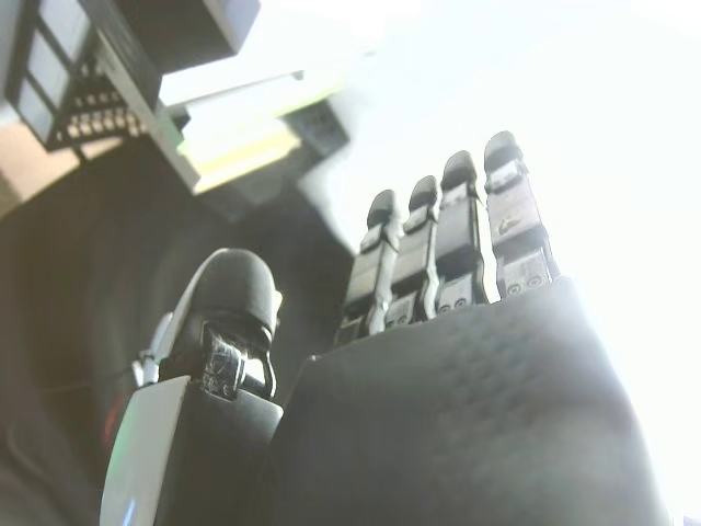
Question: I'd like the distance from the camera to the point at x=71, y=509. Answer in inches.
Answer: 31.4 inches

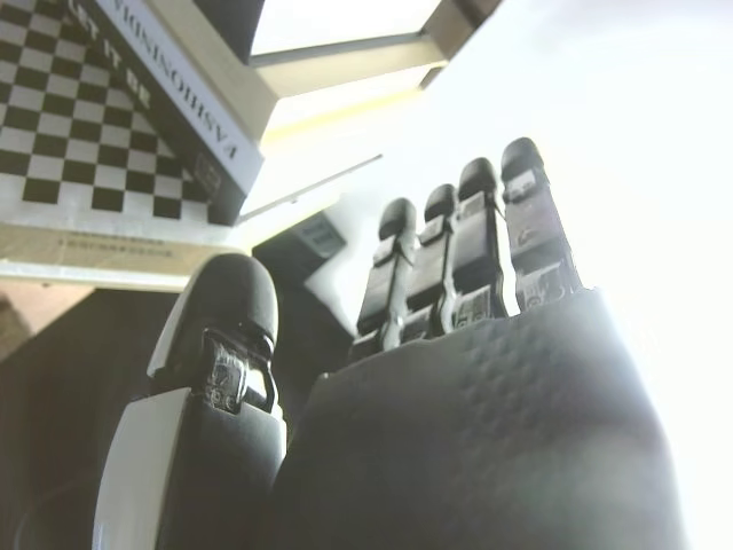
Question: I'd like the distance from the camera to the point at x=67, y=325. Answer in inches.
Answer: 35.4 inches

